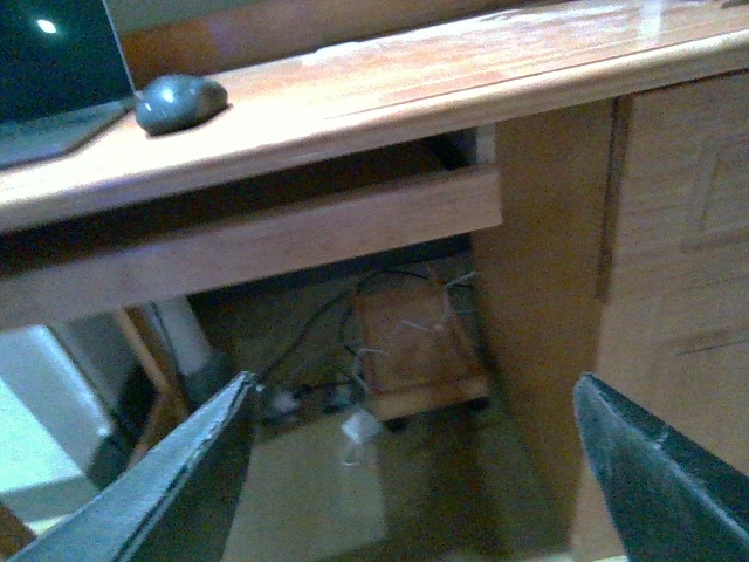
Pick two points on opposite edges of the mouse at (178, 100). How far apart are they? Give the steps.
Real size ≈ 8.2 cm
Edge pixels: (135, 114), (224, 87)
Size in pixels = √((224 - 135)² + (114 - 87)²) = 93 px
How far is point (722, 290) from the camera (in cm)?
44.0
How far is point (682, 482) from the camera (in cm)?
7.0
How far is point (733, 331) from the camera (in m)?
0.472
